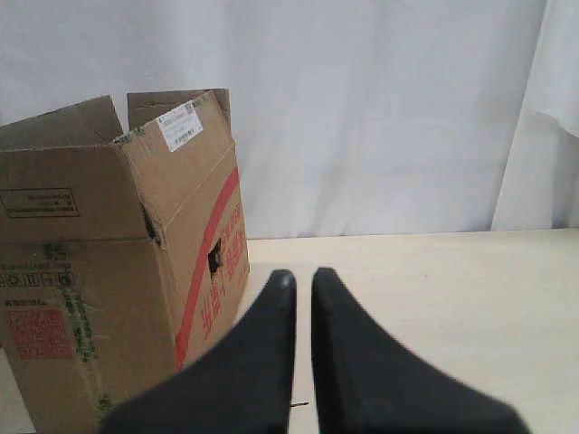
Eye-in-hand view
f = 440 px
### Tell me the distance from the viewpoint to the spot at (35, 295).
About 12.6 inches.

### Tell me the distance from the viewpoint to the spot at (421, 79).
About 24.4 inches.

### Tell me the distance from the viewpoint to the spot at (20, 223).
About 11.8 inches.

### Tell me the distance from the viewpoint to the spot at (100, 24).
About 23.5 inches.

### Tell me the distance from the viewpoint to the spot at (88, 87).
About 24.6 inches.

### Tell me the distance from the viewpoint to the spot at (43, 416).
About 13.9 inches.

